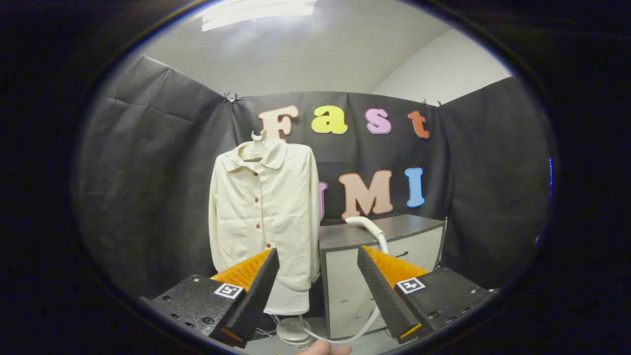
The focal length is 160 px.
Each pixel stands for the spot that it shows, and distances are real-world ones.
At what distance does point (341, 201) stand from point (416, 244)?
21.37 inches

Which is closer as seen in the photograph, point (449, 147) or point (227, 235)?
point (227, 235)

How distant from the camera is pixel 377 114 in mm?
1011

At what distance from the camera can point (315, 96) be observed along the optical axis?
0.99 metres

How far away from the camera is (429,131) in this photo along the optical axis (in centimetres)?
103.6

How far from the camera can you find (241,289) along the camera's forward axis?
0.218 feet

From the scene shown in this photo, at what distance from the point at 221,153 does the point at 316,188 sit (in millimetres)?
649

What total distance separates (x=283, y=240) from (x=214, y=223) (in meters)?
0.29

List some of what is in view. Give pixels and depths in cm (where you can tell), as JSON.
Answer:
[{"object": "cabinet", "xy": [345, 276], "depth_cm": 47.3}, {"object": "floor", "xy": [365, 345]}, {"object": "cream shirt", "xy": [263, 207], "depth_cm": 52.2}]

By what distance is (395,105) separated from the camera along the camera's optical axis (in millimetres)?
1031

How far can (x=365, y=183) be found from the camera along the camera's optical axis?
98.0cm

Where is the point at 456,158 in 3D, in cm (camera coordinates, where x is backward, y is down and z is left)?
(-95.3, -24.4, -111.1)

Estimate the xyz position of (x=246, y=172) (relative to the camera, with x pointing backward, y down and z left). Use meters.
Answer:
(-0.536, -0.048, 0.264)

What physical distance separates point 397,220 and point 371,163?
451 millimetres

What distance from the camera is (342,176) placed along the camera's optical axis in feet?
3.18

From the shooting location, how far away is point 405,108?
1.03 m

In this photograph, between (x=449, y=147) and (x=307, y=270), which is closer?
(x=307, y=270)

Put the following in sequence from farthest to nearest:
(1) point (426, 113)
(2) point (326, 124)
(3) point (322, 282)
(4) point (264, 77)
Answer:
(4) point (264, 77) → (1) point (426, 113) → (2) point (326, 124) → (3) point (322, 282)
